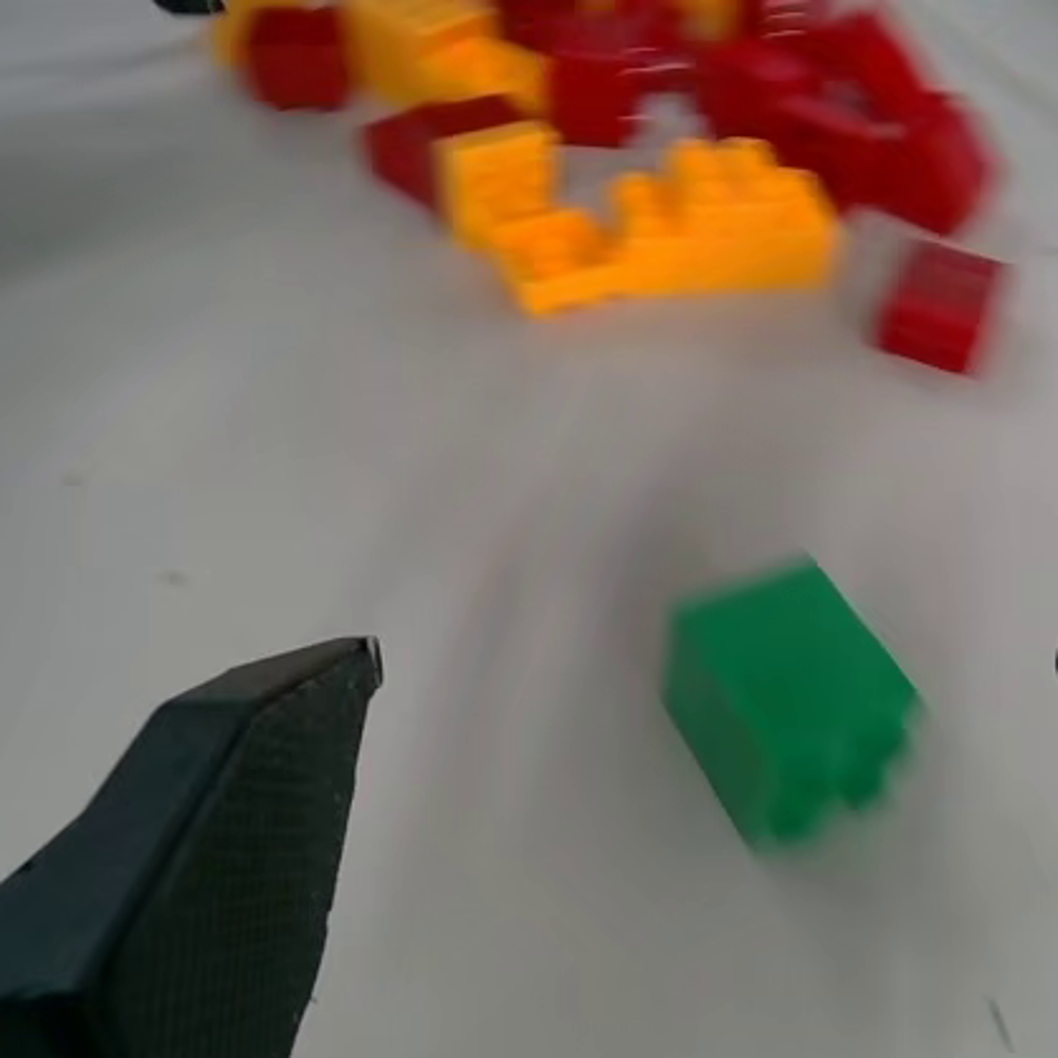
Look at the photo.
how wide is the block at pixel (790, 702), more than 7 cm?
no
